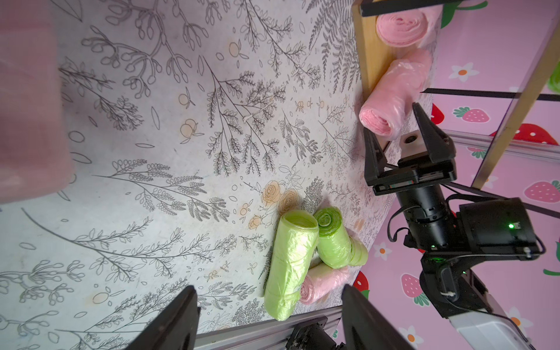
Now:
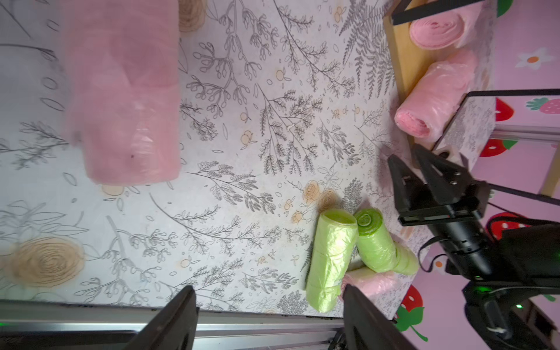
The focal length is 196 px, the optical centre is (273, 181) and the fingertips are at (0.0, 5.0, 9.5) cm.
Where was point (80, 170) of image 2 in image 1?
out of view
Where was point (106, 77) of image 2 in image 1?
out of view
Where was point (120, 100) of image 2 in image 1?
out of view
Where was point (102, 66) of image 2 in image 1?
out of view
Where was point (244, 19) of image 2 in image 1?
out of view
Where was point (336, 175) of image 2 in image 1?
[298, 174]
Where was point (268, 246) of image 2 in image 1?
[221, 258]
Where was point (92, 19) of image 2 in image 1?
out of view
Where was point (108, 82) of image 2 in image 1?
out of view
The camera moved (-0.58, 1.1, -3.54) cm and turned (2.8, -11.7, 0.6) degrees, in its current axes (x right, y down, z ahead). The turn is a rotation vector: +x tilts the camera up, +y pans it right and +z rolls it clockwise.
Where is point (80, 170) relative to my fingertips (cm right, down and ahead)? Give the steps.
Same point in image 1: out of view, so can't triangulate
Depth by eye: about 13.4 cm
Right of the camera = (x - centre x) * depth / focal length = (80 - 273) * 13.4 / 196 = -13.2 cm
Down from the camera = (y - centre y) * depth / focal length = (170 - 181) * 13.4 / 196 = -0.8 cm
From the fingertips = (right, down, depth) - fingertips = (-13.2, -0.8, 13.4) - (0.0, 5.0, 9.5) = (-13.2, -5.8, 3.9) cm
Is that point where the fingertips would close? no
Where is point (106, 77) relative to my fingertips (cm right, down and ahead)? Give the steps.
Same point in image 1: out of view, so can't triangulate
Depth by eye: about 9.7 cm
Right of the camera: about -8.3 cm
Down from the camera: about -4.9 cm
From the fingertips = (right, down, depth) - fingertips = (-8.3, -4.9, 9.7) - (0.0, 5.0, 9.5) = (-8.3, -9.9, 0.2) cm
Is that point where the fingertips would close? no
